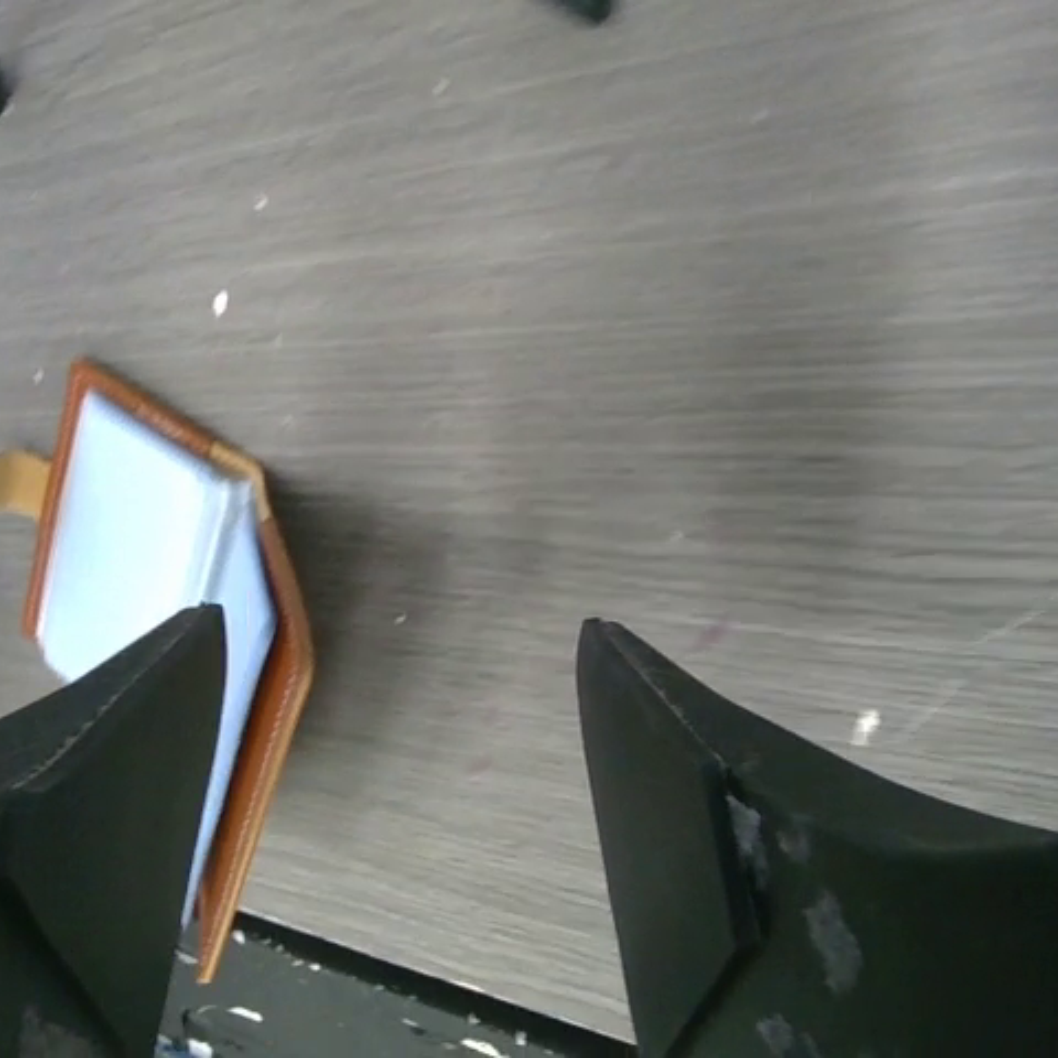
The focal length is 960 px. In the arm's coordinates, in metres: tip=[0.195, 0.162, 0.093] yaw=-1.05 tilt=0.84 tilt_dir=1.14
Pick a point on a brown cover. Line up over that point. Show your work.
Brown cover: pixel (278, 699)
Going straight down, the gripper lands at: (589, 541)
Gap right in the image ≈ -0.047 m
Gap up in the image ≈ -0.032 m
Image right, in the arm's axes = (cos(yaw), sin(yaw)) = (cos(-1.05), sin(-1.05)) = (0.498, -0.867)
Image up, in the arm's axes = (-sin(yaw), cos(yaw)) = (0.867, 0.498)
Move = gap right × image right + gap up × image up = -0.047 × (0.498, -0.867) + (-0.032) × (0.867, 0.498) = (-0.051, 0.025) m
Target = tip + move = (0.195, 0.162) + (-0.051, 0.025) = (0.144, 0.187) m
Length of the move = √((-0.051)² + 0.025²) = 0.057 m
Lined up already (within 0.02 m)? 0.057 ≥ 0.02, so no
